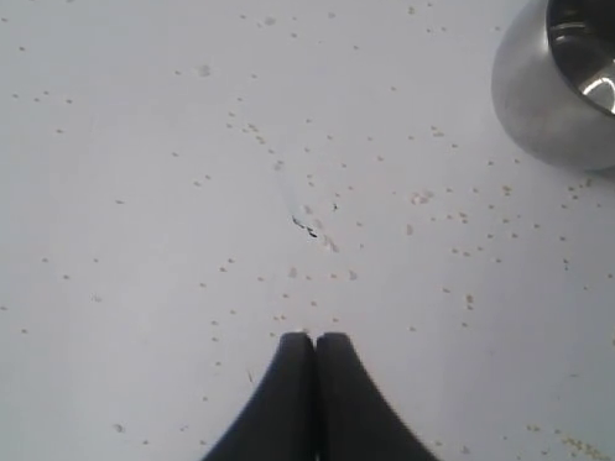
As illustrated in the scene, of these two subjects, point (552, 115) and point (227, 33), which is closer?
point (552, 115)

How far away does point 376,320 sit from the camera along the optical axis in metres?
0.27

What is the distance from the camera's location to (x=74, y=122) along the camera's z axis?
28.4 centimetres

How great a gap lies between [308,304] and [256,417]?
184mm

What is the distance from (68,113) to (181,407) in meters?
0.14

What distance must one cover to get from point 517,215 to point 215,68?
6.03 inches

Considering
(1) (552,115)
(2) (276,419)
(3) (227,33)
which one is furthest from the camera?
(3) (227,33)

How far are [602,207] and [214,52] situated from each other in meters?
0.19

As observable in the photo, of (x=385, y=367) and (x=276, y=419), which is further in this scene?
(x=385, y=367)

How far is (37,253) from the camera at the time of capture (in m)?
0.28

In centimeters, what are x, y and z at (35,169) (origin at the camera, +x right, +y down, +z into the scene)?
(-12.6, -2.8, 28.2)

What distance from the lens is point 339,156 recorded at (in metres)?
0.28

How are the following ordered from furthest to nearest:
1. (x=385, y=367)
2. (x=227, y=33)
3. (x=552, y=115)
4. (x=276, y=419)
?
(x=227, y=33)
(x=385, y=367)
(x=552, y=115)
(x=276, y=419)

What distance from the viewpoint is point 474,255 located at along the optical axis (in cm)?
26.9

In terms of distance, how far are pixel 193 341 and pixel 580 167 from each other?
0.18 metres

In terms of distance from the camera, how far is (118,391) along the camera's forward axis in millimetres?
269

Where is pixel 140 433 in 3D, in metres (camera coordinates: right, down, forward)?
(-0.072, 0.087, 0.266)

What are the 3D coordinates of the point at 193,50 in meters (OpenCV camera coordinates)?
(-0.054, -0.085, 0.286)

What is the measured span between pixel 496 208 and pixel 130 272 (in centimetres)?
16.6

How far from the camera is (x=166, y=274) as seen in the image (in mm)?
274

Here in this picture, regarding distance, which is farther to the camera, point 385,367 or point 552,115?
point 385,367

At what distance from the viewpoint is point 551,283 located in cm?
26.6

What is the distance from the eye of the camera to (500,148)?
27.4 centimetres
